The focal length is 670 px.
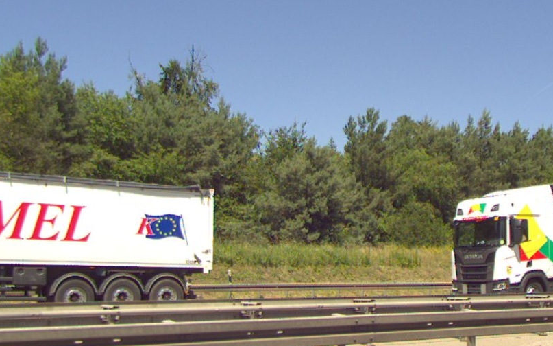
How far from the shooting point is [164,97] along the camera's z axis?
49545 mm

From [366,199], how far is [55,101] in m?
25.3

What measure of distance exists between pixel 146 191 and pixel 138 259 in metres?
1.91

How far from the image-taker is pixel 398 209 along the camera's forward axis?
49.4 m

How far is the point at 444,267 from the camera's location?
36645 mm

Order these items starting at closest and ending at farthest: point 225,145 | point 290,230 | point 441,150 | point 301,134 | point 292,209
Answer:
point 290,230, point 292,209, point 301,134, point 225,145, point 441,150

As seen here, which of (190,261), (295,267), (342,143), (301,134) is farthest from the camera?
(342,143)

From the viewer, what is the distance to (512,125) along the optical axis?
228 ft

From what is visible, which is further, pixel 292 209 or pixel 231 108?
pixel 231 108

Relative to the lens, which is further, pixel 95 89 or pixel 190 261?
pixel 95 89

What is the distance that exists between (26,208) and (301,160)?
24360mm

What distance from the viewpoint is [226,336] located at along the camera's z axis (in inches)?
253

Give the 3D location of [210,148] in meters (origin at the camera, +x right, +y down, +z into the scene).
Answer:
(-4.55, -1.56, 47.77)

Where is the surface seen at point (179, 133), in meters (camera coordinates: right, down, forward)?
(-6.69, -2.56, 48.09)

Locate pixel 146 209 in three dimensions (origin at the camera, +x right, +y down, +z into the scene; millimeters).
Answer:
(-3765, 1040, 19743)

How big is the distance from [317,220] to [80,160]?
14.9 metres

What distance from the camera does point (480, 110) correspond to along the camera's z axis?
6994 cm

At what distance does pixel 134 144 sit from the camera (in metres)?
45.8

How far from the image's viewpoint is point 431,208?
5816 cm

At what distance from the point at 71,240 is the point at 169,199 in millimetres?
3057

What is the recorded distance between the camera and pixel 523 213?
21.4 meters

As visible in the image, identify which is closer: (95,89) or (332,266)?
(332,266)

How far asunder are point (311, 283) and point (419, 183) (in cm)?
3164
